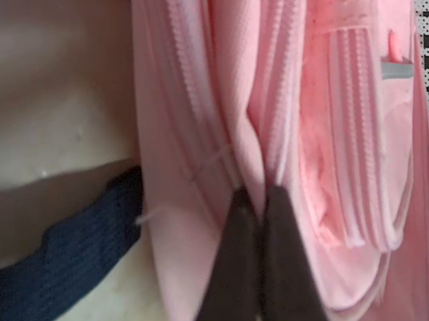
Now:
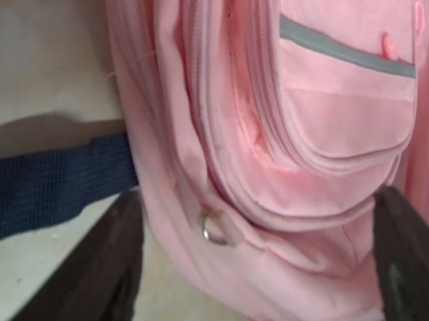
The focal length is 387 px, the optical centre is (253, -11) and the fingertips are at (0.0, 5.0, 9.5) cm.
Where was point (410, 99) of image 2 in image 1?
[408, 99]
